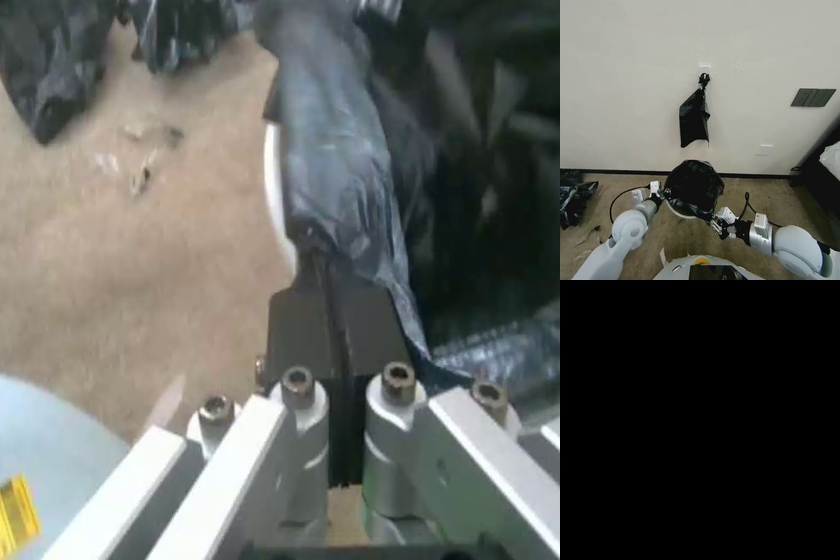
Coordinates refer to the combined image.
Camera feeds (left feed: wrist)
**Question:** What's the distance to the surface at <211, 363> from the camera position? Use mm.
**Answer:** 575 millimeters.

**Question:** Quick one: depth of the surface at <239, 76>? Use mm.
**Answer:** 912 millimeters.

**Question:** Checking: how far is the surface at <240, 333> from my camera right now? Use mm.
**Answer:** 594 millimeters.

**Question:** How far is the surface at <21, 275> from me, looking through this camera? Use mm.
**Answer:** 680 millimeters.

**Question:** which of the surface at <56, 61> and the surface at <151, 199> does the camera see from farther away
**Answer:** The surface at <56, 61>.

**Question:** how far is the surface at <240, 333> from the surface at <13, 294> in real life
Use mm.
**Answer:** 379 millimeters.

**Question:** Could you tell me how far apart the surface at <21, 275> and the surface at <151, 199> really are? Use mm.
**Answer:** 229 millimeters.

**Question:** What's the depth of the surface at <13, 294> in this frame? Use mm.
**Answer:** 661 millimeters.

